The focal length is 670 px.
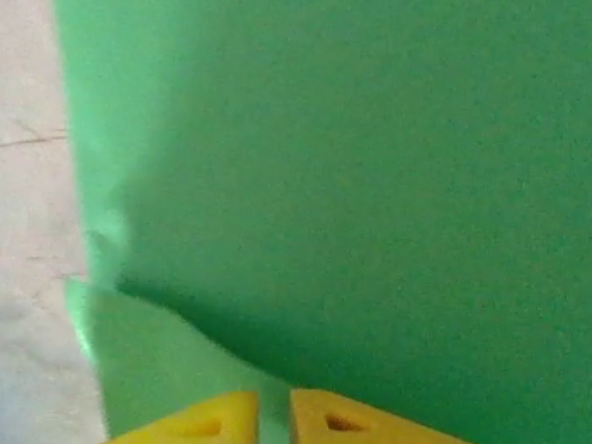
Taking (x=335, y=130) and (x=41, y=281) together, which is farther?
(x=41, y=281)

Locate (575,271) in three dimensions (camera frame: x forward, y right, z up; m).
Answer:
(0.079, 0.032, -0.006)

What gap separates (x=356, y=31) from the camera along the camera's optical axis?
8.2 cm

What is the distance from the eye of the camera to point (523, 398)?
89mm

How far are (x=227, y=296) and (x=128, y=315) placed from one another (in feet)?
0.081

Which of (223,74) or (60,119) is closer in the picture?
(223,74)

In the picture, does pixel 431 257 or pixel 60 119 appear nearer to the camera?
pixel 431 257

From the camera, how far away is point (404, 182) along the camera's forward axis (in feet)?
0.284

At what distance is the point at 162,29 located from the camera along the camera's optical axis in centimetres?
9.9

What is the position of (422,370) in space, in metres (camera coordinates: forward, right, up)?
(0.096, 0.018, -0.020)

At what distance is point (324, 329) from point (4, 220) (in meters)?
0.080

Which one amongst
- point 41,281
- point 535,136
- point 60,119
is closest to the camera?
point 535,136

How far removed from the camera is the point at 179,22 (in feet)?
0.317

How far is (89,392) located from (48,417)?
0.023 meters

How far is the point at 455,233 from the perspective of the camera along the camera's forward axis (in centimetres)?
8.5

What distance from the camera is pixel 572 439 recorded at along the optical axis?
8.7cm

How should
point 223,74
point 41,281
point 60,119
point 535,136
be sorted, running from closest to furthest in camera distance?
point 535,136
point 223,74
point 60,119
point 41,281

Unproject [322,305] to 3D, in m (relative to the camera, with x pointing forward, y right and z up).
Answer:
(0.102, 0.004, -0.012)

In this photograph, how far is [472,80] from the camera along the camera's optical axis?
77 millimetres

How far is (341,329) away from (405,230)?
0.021 metres

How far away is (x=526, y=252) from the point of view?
0.081 metres

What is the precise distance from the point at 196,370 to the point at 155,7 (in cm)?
6.2

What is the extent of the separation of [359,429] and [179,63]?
0.058 m
